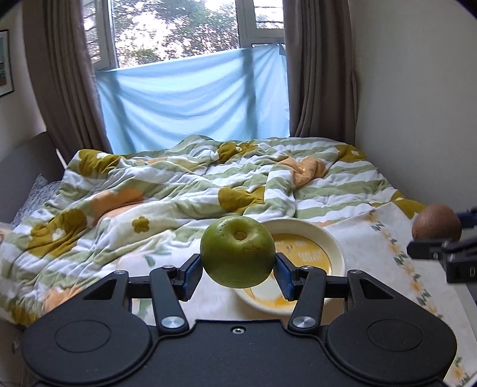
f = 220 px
- What is the Euclidean distance between the green apple at (237, 247) and the cream plate at (305, 243)?
(A) 46.7 cm (B) 29.7 cm
- B
- How wide should I open the fingers to get around the green apple?
(A) 4.4 cm (B) 7.4 cm
- A
- Identify the one closer to the camera: the cream plate or the green apple.
(A) the cream plate (B) the green apple
- B
